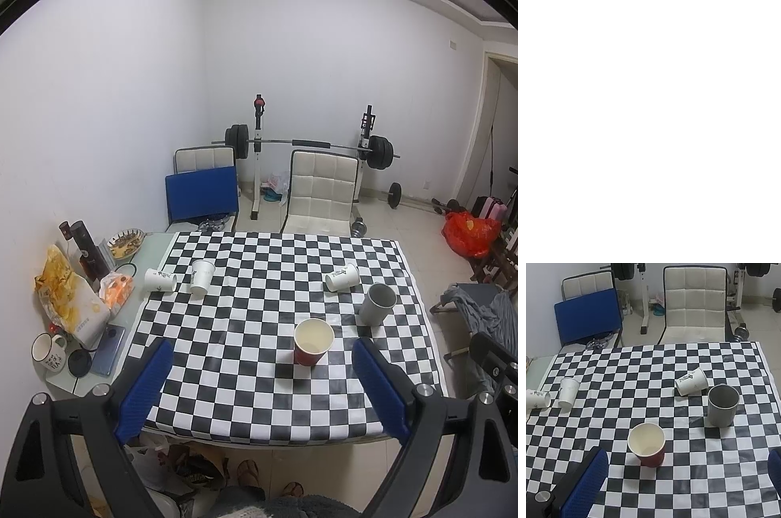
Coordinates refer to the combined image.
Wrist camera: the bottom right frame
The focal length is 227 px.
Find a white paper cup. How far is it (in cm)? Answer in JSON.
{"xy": [690, 381], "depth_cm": 70.6}
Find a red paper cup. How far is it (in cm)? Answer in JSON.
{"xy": [647, 444], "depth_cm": 52.5}
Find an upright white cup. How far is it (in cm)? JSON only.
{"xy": [568, 392], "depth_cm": 69.4}
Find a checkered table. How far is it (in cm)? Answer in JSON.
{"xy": [689, 506], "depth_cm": 50.8}
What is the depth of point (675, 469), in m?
0.576
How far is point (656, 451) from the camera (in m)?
0.494
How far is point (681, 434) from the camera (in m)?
0.648
